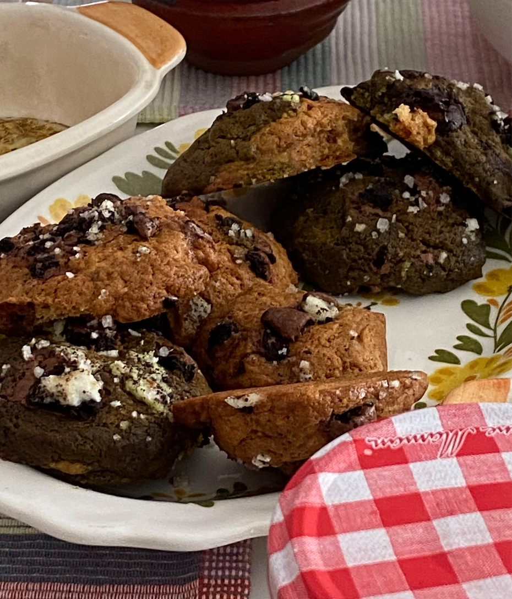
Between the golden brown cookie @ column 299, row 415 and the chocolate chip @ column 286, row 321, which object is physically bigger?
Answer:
the golden brown cookie
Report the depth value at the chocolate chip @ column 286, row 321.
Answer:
35.4 cm
